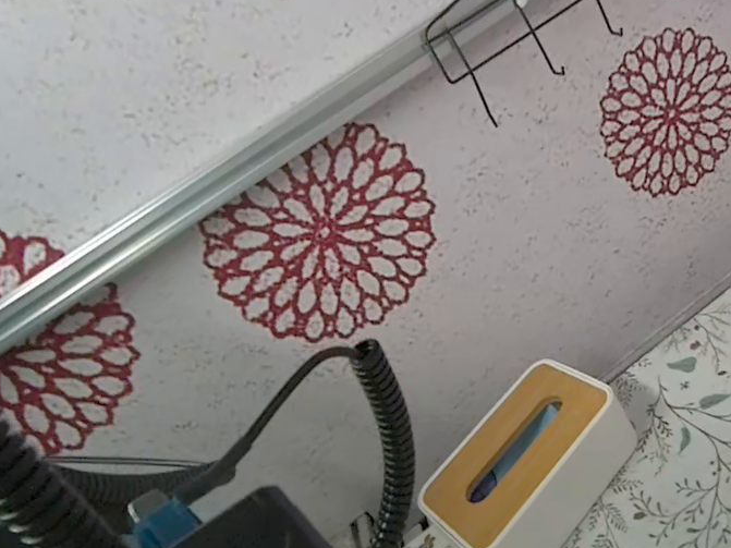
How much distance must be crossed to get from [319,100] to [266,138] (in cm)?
5.3

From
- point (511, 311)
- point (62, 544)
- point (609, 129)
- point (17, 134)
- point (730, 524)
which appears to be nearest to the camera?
point (62, 544)

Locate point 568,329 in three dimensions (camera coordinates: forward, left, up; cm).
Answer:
(78.6, -22.7, -5.8)

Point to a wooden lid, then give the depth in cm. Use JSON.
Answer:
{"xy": [524, 454], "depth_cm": 64.2}

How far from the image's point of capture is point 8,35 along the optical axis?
0.63 metres

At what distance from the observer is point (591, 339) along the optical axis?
0.80 metres

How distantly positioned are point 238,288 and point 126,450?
17.3cm

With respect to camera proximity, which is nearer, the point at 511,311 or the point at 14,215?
the point at 14,215

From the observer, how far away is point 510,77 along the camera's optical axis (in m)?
0.68

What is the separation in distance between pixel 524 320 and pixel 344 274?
0.20m

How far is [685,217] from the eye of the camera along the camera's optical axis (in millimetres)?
758

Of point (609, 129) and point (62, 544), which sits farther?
point (609, 129)

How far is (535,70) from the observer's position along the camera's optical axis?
681 mm

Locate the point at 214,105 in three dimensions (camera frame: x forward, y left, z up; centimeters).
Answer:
(66.5, 11.5, 13.5)

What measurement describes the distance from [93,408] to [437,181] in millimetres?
355

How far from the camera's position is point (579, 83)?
691mm

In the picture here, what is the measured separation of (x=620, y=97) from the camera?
0.70m

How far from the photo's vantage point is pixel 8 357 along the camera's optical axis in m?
0.72
